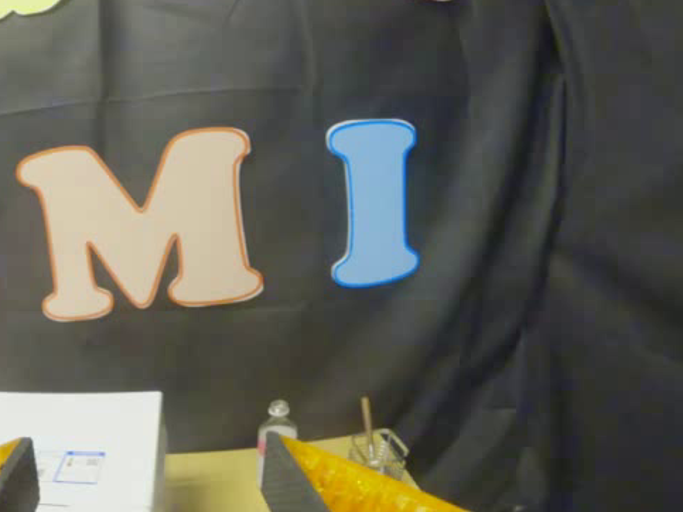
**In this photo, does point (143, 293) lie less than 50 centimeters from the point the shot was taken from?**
no

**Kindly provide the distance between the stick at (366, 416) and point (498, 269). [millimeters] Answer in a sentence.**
The distance of the stick at (366, 416) from point (498, 269) is about 395 millimeters.

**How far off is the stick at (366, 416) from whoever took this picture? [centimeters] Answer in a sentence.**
The camera is separated from the stick at (366, 416) by 74.6 centimeters.

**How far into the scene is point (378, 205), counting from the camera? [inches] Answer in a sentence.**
The z-distance from the camera to point (378, 205) is 29.7 inches.

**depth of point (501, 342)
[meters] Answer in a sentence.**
Seen from the camera, point (501, 342) lies at a depth of 0.918 meters.

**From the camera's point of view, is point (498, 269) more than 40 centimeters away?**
yes

